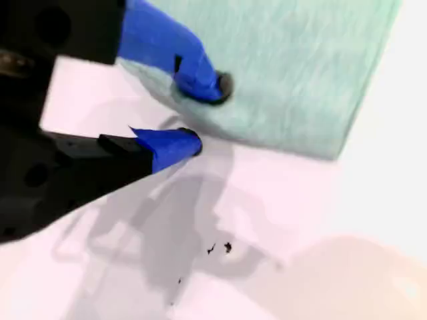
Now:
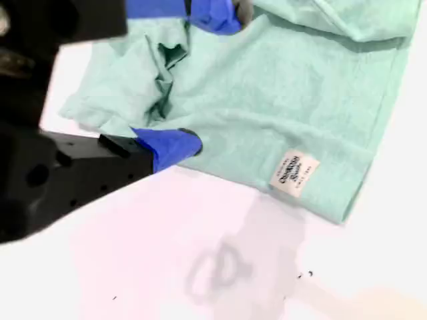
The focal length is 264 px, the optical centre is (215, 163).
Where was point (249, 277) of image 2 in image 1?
[118, 267]
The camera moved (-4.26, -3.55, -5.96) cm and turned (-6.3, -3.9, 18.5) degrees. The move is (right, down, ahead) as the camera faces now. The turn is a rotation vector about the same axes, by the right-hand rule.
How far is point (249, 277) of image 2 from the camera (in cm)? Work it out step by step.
Same point in image 1: (118, 267)
Lens distortion: small
Corrected for the turn = (118, 267) rotated by (6.3, 3.9, -18.5) degrees = (172, 254)
Shift in x = 172 - 249 = -77 px
Pixels from centre = 172 - 215 = -43 px
Depth = (focal length * move right - pixels from centre * move ahead) / shift = (264 * (-4.26) - (-43) * (-5.96)) / (-77) = (-1124.64 - 256.28) / (-77) = -1380.92 / (-77) = 17.9 cm
